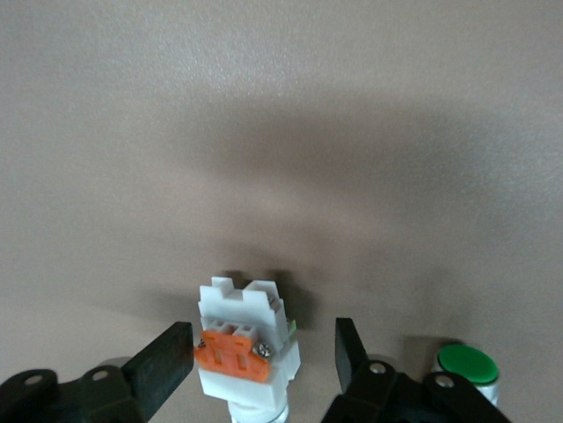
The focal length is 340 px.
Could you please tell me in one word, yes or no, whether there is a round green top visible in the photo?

Yes

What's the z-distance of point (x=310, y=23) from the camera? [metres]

0.132 metres

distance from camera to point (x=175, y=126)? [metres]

0.147 metres

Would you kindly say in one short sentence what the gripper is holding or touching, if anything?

The gripper does not appear to be clearly holding anything, though a white and orange object sits between its open fingers.

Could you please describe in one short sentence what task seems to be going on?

The robot seems to be positioning its gripper around a small object, perhaps to pick it up.

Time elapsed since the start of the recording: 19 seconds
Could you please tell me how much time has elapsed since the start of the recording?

19 seconds

